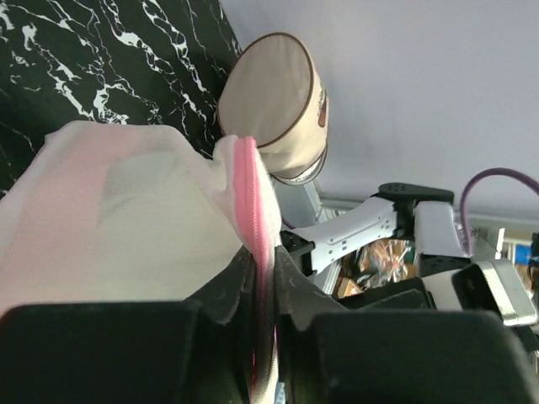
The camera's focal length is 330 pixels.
The gap between the jaw tips and the laundry bag at x=274, y=100 is about 32.2 cm.
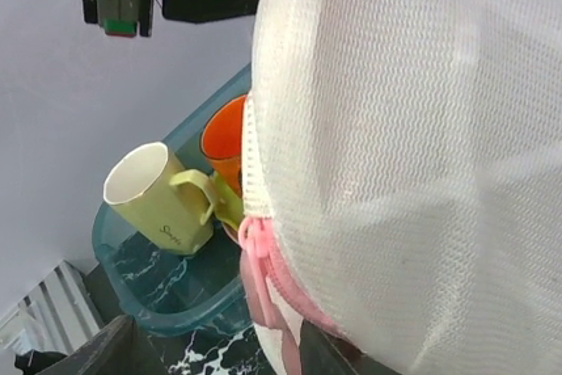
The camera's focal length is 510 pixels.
The gap between the jaw tips and the orange mug is about 38.6 cm.
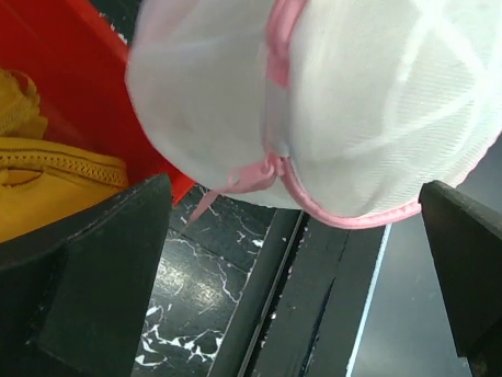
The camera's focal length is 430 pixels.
The gap between the jaw tips and the mustard-yellow cloth at x=15, y=185 is about 23.6 cm.
